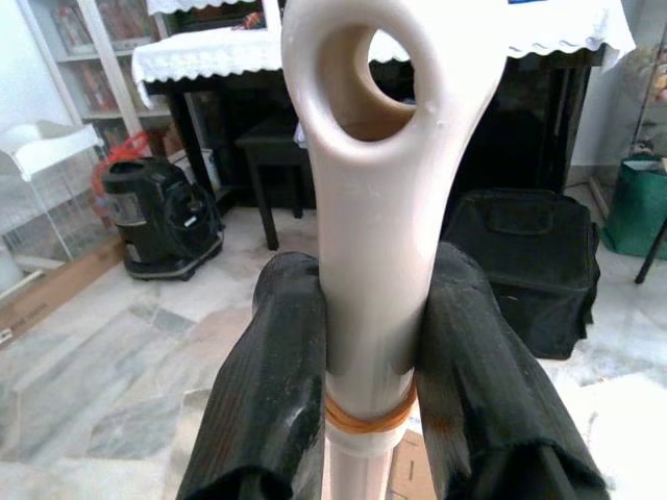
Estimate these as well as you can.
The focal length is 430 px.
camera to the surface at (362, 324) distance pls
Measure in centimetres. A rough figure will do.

approx. 8 centimetres

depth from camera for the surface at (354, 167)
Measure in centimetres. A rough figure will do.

approx. 6 centimetres

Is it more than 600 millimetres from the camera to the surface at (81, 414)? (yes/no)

yes

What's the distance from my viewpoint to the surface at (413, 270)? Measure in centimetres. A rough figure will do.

approx. 7 centimetres

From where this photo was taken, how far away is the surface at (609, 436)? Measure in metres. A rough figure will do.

approx. 0.83 metres

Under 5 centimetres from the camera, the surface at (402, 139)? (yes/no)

no

